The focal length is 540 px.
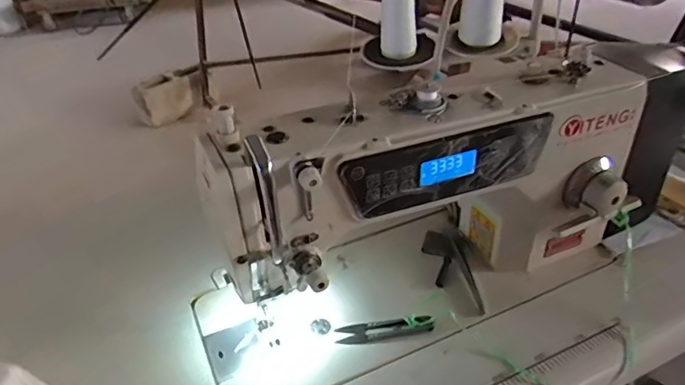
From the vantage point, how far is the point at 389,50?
77.1cm

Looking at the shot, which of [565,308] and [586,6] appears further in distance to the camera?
[586,6]

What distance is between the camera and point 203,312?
0.56 m

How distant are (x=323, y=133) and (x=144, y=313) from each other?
2049mm

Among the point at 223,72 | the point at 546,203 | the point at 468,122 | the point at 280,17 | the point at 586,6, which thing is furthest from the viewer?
the point at 223,72

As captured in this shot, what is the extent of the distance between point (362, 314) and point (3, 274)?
2010 mm

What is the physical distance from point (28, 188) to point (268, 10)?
1.16 meters

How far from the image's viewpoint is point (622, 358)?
50.0 cm

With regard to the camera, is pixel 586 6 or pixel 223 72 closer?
pixel 586 6

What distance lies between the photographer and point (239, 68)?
2037mm

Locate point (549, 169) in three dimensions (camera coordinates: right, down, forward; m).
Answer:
(0.196, -0.021, 0.498)

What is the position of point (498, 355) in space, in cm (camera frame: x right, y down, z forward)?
(14.6, 15.3, 49.3)

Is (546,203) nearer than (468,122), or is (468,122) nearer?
(468,122)

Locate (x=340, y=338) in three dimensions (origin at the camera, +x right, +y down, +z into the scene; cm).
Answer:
(-0.2, 14.6, 53.5)

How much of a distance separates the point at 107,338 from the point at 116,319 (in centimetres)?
7.9

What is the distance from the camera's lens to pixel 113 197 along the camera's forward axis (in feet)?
7.11

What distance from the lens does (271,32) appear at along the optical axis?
1855mm

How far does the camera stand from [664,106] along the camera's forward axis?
56.1cm

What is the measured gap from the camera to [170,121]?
2113 millimetres

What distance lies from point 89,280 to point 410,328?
1.99 meters

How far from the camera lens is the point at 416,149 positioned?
43.3 cm

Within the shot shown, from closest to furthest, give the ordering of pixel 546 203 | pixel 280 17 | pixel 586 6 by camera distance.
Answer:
1. pixel 546 203
2. pixel 586 6
3. pixel 280 17

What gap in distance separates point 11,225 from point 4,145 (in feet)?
1.02
